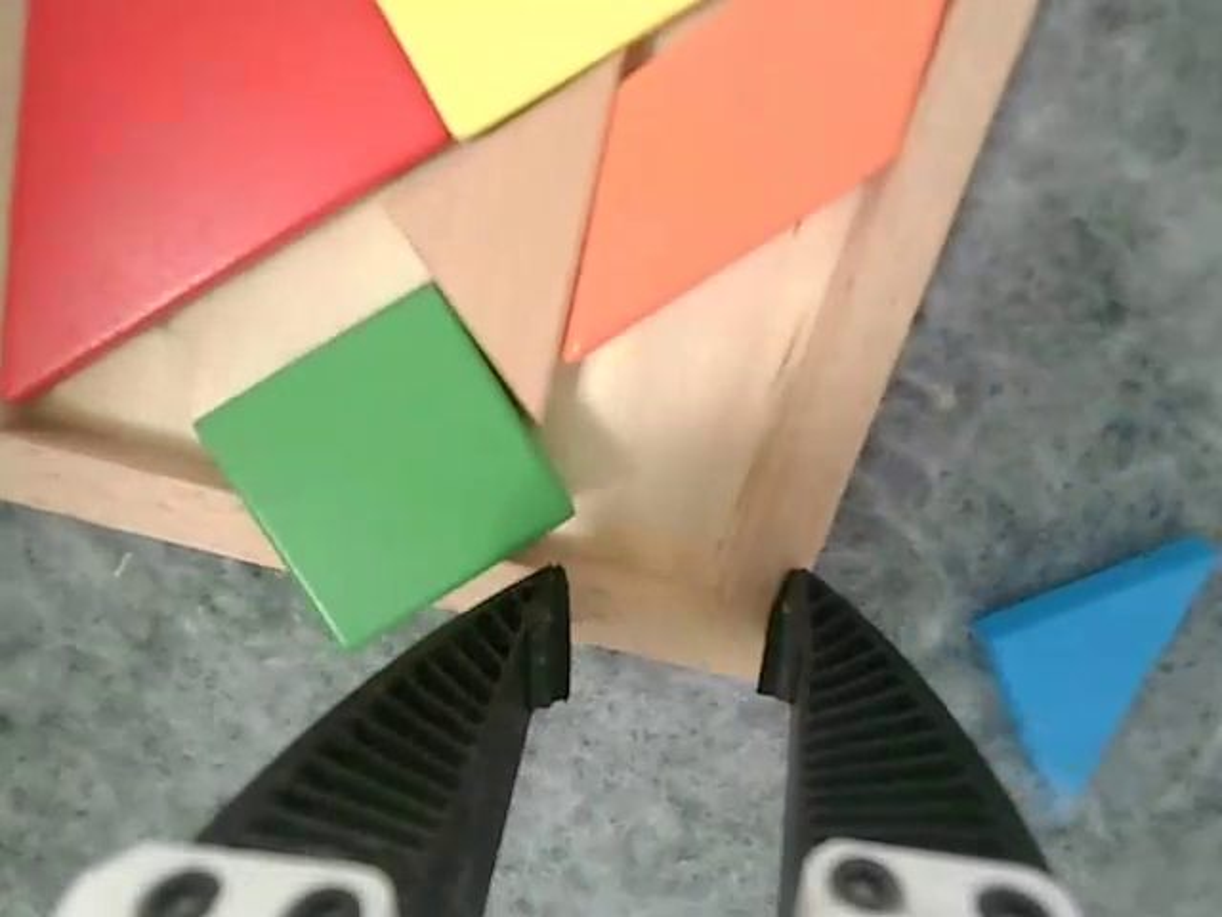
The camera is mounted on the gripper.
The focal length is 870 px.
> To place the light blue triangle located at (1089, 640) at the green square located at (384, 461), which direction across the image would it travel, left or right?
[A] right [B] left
[B]
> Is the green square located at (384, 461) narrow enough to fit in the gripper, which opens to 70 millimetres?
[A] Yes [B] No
[A]
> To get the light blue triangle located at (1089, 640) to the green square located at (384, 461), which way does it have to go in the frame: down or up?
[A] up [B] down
[A]
